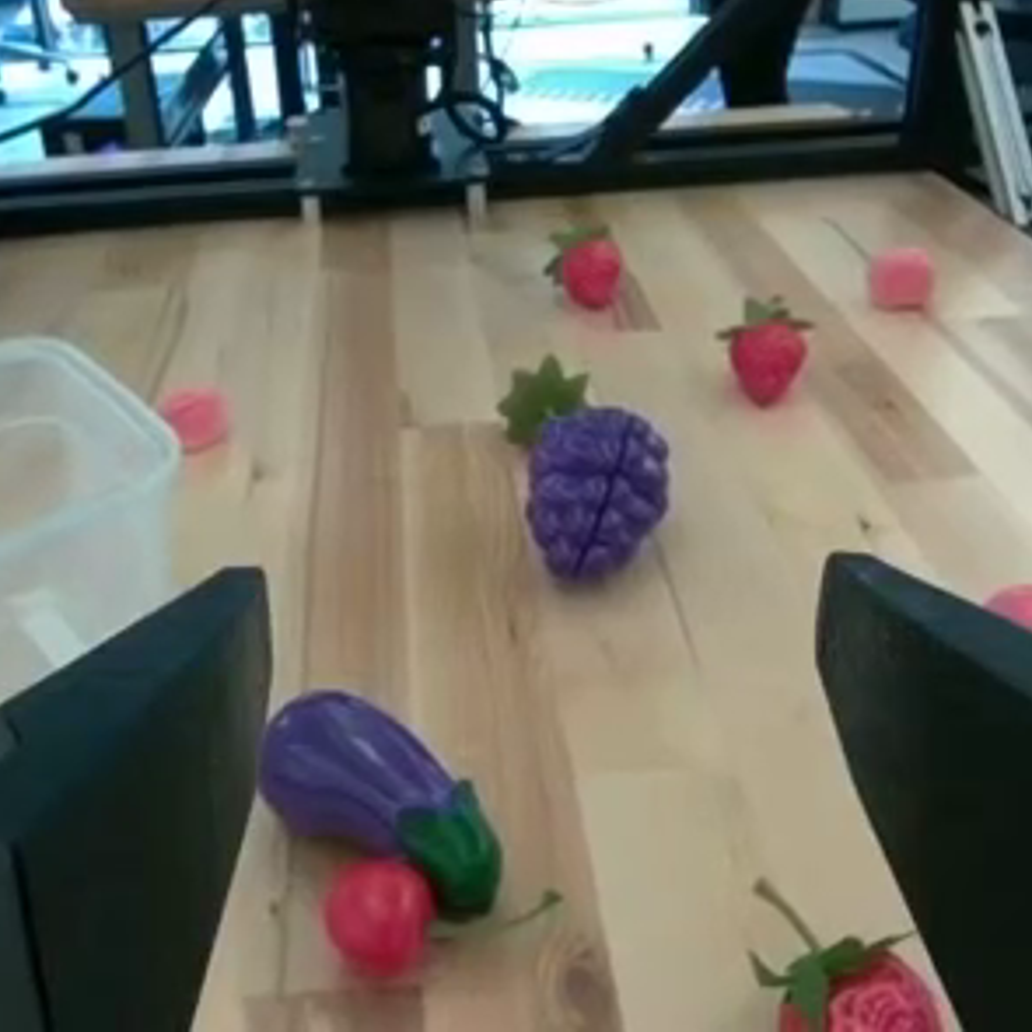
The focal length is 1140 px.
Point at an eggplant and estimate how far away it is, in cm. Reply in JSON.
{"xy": [358, 785], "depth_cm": 28.1}
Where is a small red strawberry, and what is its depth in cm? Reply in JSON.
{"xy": [767, 348], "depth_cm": 48.8}
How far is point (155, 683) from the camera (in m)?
0.078
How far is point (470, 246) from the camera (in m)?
0.695
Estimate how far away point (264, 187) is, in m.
0.767
